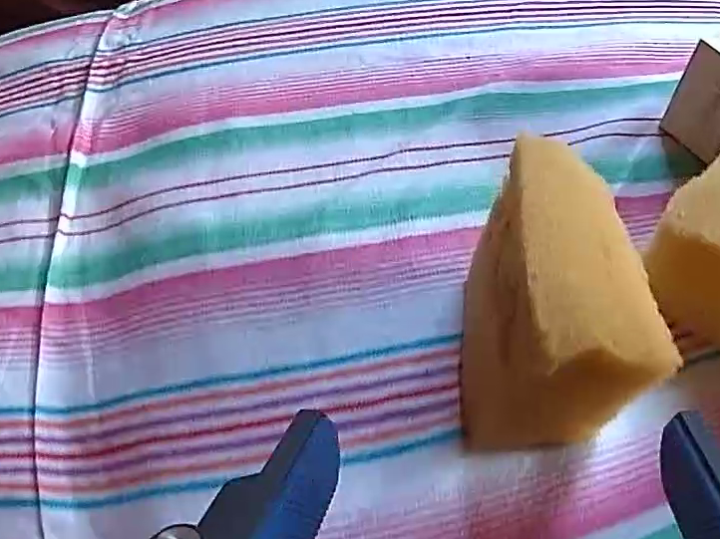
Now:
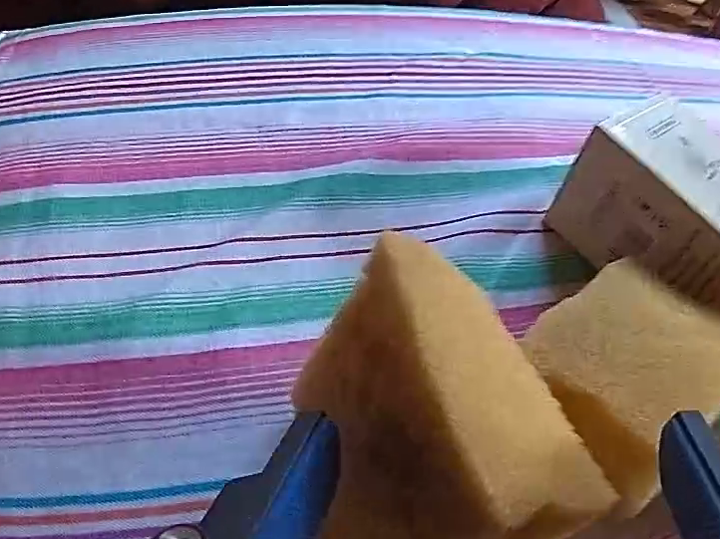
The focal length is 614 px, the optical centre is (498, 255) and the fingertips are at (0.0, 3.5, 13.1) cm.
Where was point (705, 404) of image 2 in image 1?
out of view
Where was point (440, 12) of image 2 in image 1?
out of view
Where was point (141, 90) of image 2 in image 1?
[289, 36]
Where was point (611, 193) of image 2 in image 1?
[717, 97]
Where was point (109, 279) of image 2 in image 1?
[295, 189]
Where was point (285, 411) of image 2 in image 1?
[465, 283]
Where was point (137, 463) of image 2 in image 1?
[343, 332]
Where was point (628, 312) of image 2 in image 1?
out of view
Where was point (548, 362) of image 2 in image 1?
[685, 226]
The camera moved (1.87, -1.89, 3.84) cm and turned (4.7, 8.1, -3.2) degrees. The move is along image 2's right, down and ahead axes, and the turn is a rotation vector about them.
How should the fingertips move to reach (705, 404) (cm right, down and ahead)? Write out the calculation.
Same point in image 1: out of view, so can't triangulate
Depth ≈ 15.2 cm
Right of the camera ≈ 5.5 cm
Down from the camera ≈ 3.9 cm
Offset = (right, down, depth) − fingertips = (5.5, 3.9, 15.2) − (0.0, 3.5, 13.1) = (5.5, 0.4, 2.1) cm
Would the fingertips close on that exact spot? no
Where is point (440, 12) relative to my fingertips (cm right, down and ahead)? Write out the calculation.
Same point in image 1: out of view, so can't triangulate
Depth ≈ 31.4 cm
Right of the camera ≈ -3.1 cm
Down from the camera ≈ -13.2 cm
Offset = (right, down, depth) − fingertips = (-3.1, -13.2, 31.4) − (0.0, 3.5, 13.1) = (-3.1, -16.7, 18.3) cm
Would the fingertips close on that exact spot? no
